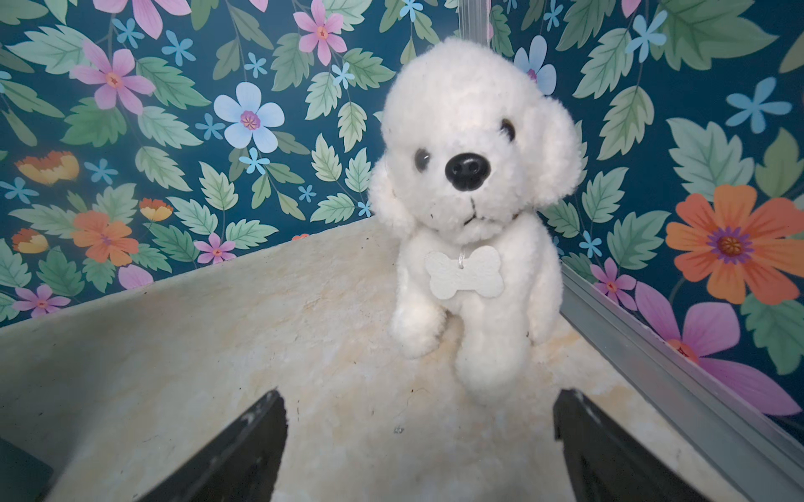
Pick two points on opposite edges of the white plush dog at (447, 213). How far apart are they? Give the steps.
True size ≈ 12.5 cm
Edge pixels: (371, 202), (544, 228)
Apparent size = √((544 − 371)² + (228 − 202)²) = 175 px
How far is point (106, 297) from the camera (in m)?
0.434
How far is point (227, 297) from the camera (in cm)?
38.0
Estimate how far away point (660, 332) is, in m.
0.282
